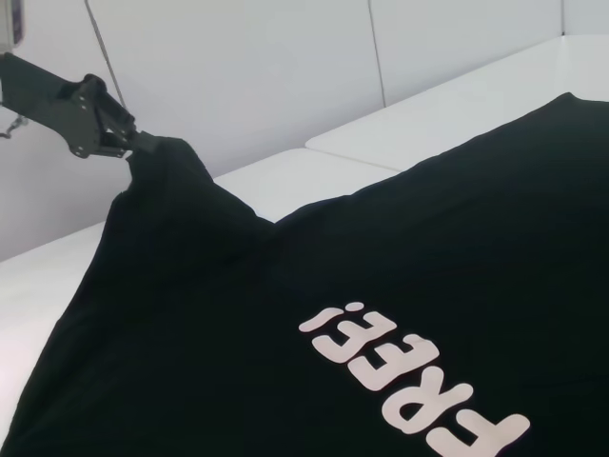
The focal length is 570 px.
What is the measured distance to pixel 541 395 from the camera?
30.5 cm

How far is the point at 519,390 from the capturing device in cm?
31.2

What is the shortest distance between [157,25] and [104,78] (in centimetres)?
9.8

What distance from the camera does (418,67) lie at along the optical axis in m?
0.960

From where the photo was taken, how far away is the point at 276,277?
481 mm

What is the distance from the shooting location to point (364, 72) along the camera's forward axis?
3.006ft

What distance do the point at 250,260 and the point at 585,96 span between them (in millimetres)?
504

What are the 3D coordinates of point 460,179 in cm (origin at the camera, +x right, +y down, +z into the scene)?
(15.3, -5.2, 59.1)

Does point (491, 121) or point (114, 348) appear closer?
point (114, 348)

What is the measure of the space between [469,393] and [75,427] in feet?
0.792

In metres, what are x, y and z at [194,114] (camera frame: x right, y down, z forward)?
(-0.163, -0.163, 0.815)

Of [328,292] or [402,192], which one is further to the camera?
[402,192]

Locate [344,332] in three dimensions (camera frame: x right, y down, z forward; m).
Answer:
(0.024, 0.070, 0.394)

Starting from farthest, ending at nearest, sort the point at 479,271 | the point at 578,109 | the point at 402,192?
the point at 578,109 > the point at 402,192 > the point at 479,271

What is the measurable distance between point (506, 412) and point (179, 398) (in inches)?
7.80

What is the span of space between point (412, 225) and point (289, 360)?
19.7cm

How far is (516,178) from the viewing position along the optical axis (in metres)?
0.562

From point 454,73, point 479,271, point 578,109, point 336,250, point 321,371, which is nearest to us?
point 321,371

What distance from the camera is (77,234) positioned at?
0.709 m

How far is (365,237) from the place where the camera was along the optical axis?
0.516 m

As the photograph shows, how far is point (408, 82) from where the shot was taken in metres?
0.959

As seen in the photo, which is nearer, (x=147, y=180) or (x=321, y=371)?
(x=321, y=371)

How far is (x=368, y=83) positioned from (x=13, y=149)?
0.522 meters
